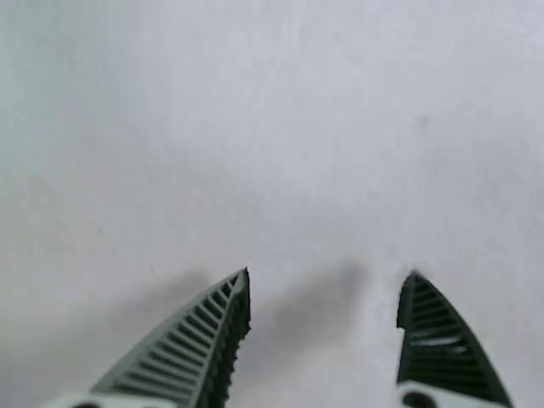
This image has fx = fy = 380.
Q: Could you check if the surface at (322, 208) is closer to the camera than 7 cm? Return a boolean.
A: false
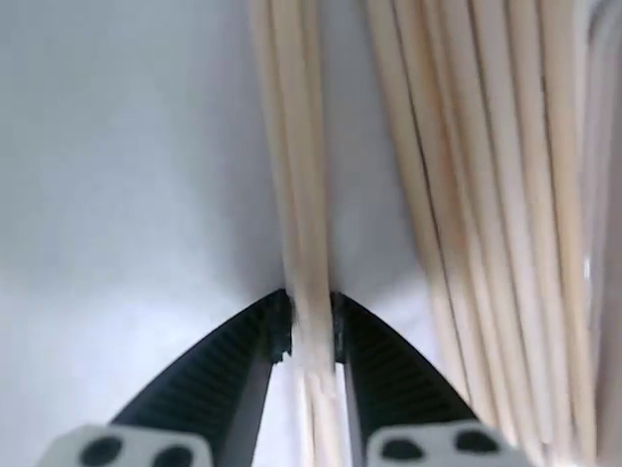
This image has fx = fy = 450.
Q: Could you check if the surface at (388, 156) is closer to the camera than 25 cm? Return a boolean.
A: true
